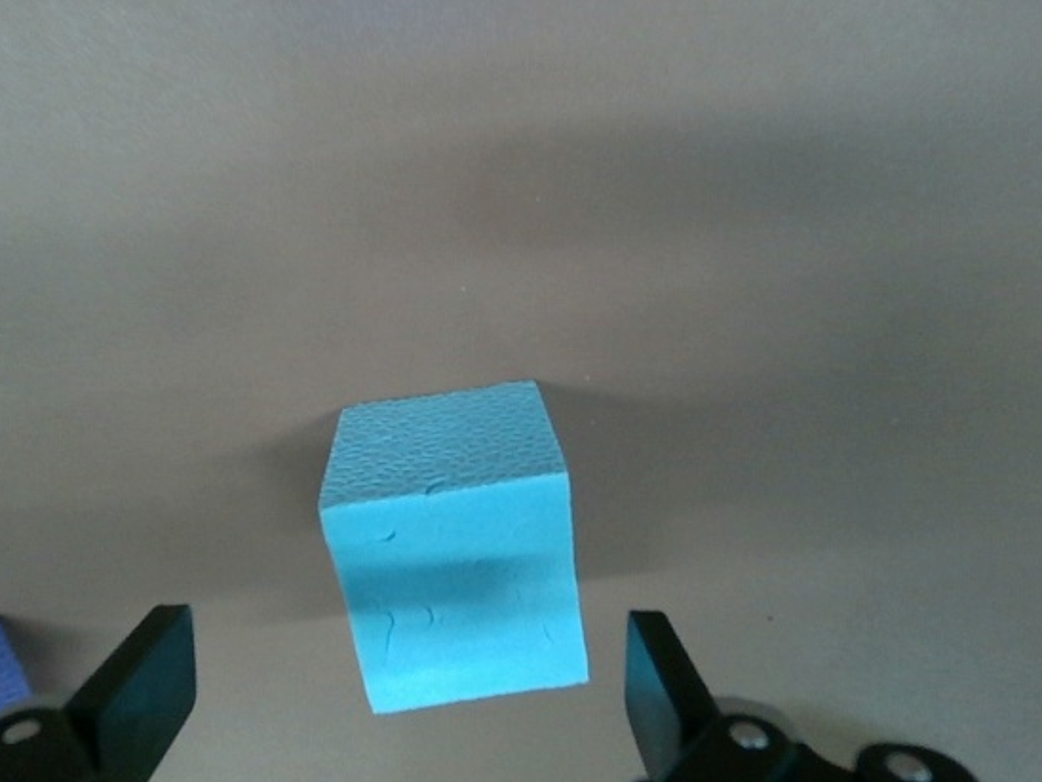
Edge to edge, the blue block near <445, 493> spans six centimetres.
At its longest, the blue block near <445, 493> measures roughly eight centimetres.
